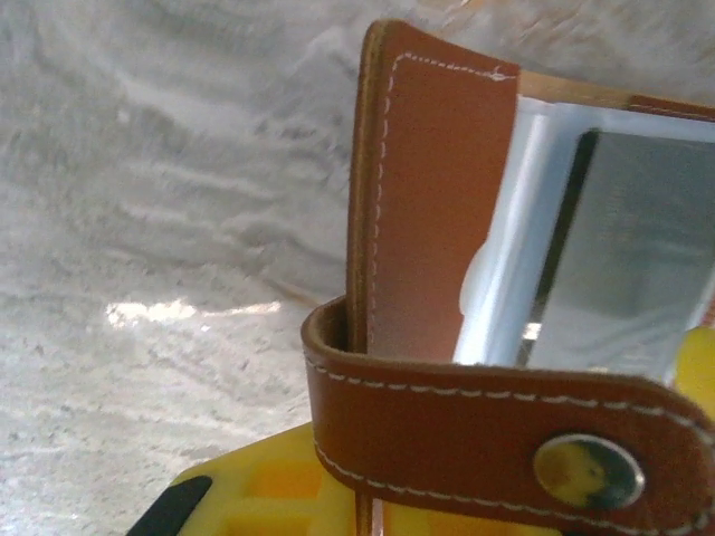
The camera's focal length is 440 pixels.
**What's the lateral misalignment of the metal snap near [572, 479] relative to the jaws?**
Right 2.1 cm

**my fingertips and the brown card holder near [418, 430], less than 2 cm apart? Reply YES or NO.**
NO

